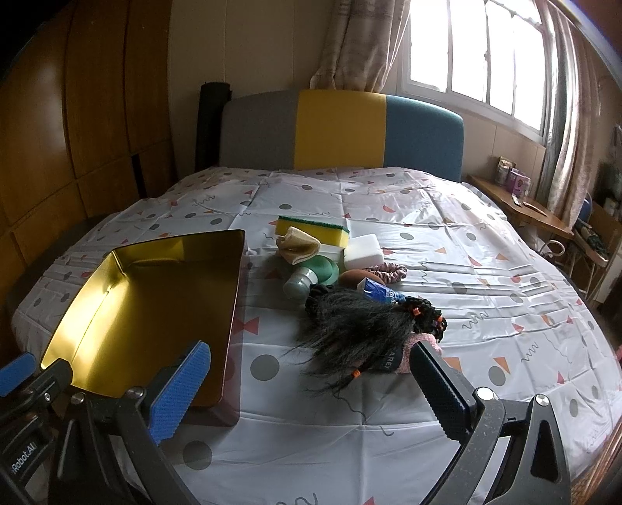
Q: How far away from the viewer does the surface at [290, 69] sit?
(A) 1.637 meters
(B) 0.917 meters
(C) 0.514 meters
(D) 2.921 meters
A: (B) 0.917 meters
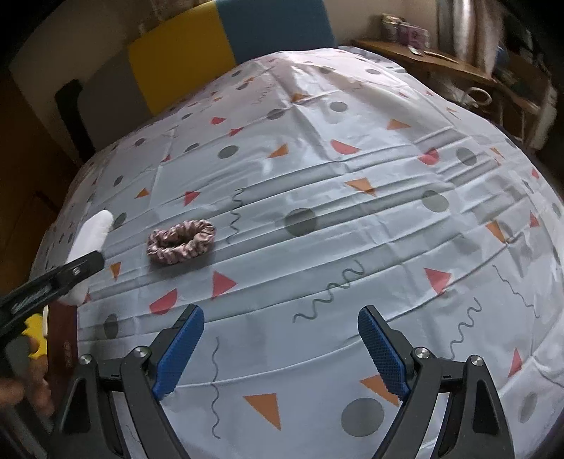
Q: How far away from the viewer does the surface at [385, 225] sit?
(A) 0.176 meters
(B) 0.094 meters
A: (A) 0.176 meters
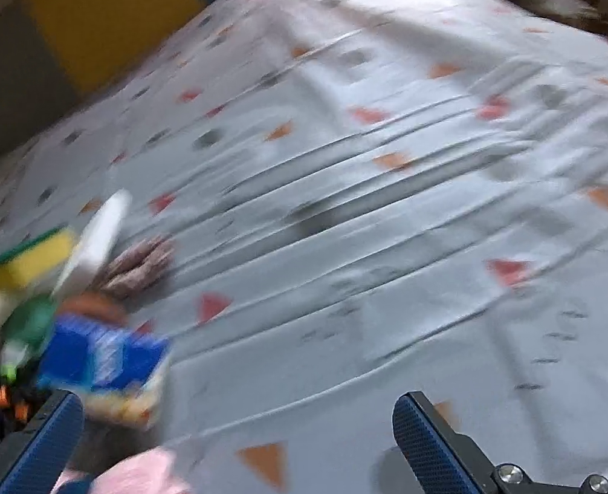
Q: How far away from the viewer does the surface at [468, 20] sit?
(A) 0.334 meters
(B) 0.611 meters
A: (A) 0.334 meters
